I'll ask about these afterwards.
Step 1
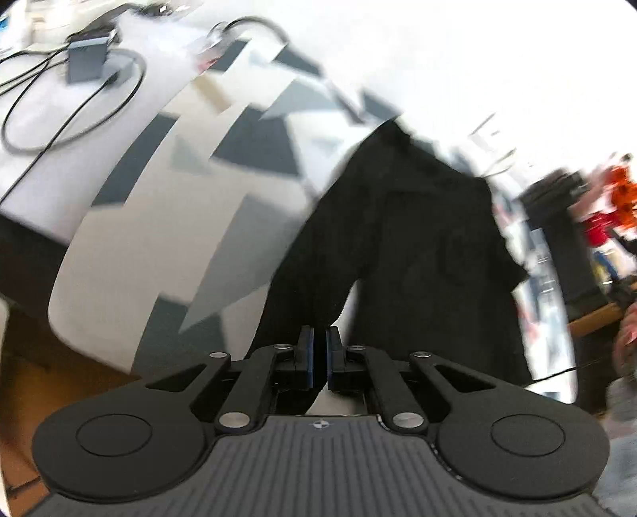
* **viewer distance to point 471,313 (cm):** 36
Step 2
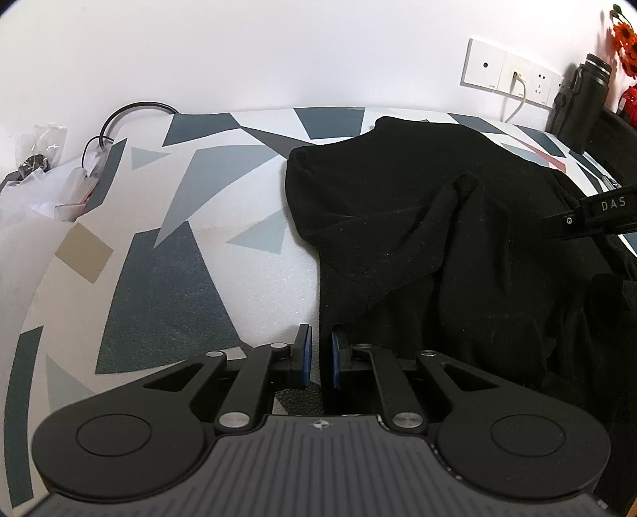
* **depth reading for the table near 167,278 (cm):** 20
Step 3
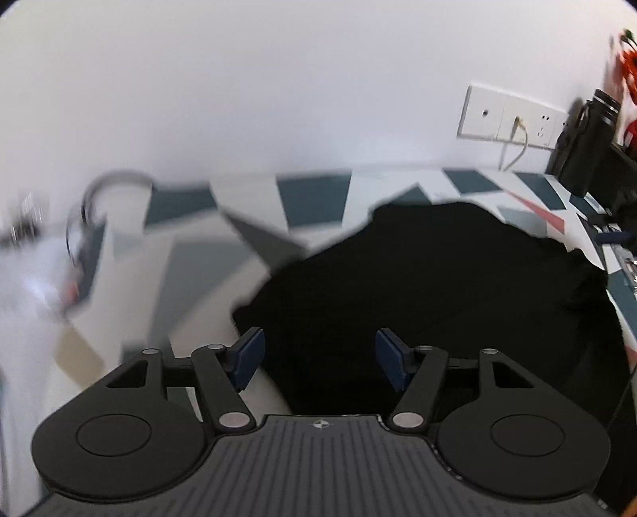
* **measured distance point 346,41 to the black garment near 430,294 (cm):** 31
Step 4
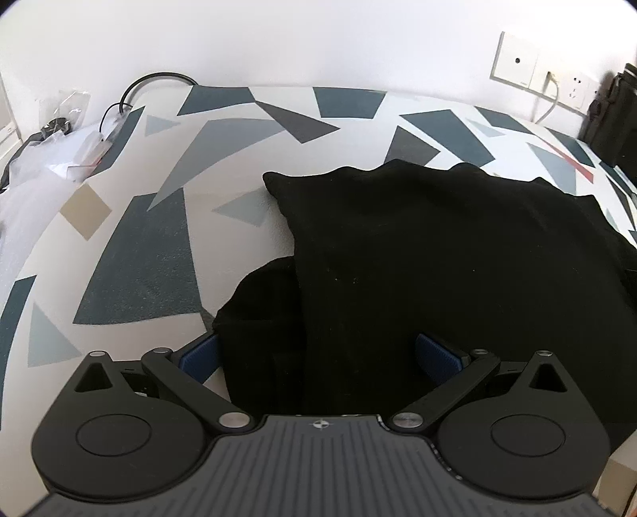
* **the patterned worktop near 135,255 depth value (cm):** 19
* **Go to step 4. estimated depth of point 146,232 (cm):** 20
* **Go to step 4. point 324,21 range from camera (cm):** 31
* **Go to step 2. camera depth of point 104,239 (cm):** 22
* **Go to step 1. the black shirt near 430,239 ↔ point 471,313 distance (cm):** 12
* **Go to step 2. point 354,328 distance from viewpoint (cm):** 16
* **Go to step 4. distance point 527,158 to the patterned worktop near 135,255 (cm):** 45
